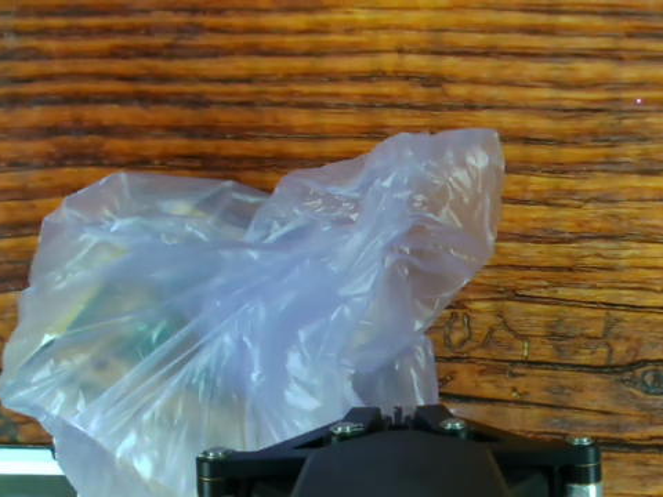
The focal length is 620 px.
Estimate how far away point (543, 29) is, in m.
0.420
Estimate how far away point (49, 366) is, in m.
0.315
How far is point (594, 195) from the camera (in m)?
0.426
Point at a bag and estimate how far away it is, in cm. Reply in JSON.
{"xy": [234, 305], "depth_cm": 31.2}
